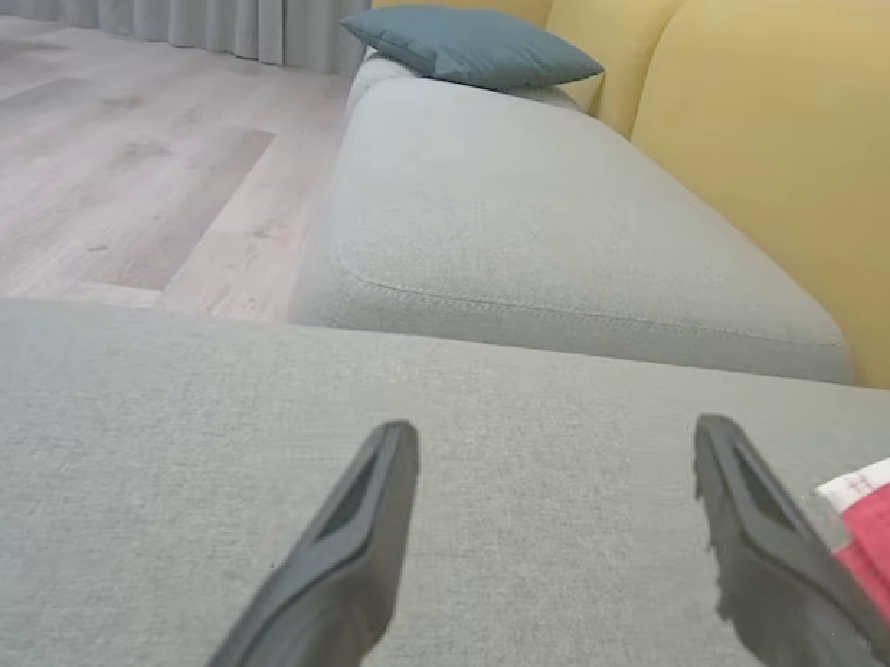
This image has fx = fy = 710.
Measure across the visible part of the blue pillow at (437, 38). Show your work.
Physical size ~ 65.3 cm
Endpoints: (344, 19), (602, 72)
Apparent size = sqrt((602 - 344)**2 + (72 - 19)**2) = 263 px
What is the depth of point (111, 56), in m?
2.702
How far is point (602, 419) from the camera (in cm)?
38.4
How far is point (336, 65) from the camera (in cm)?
340.6
